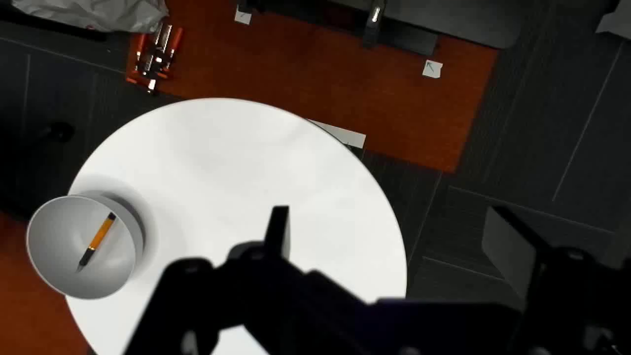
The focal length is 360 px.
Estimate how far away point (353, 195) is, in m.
0.581
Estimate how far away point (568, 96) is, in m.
1.295
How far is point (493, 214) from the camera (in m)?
0.152
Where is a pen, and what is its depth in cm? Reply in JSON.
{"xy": [101, 233], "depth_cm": 59.8}
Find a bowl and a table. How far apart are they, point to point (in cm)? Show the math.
Bowl: at (54, 241), depth ~ 59.8 cm
Table: at (216, 158), depth ~ 58.1 cm
Gap across the image ~ 30.5 cm
Depth gap = 59.8 - 58.1 = 1.7 cm
Distance = sqrt(gap across the image**2 + depth gap**2) = sqrt(30.5**2 + 1.7**2) = 30.5 cm
